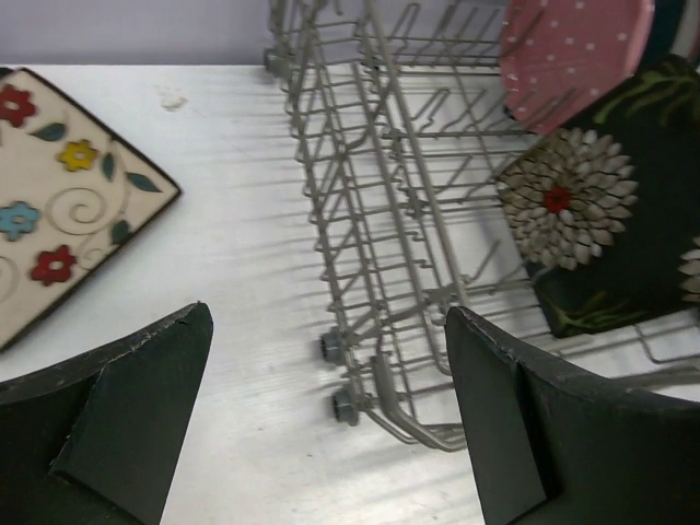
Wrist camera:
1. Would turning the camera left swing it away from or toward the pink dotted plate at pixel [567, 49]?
away from
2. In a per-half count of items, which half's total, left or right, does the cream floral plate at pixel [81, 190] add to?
left
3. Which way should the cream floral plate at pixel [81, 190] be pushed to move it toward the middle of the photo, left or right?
right
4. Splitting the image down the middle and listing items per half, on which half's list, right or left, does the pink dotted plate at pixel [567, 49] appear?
right
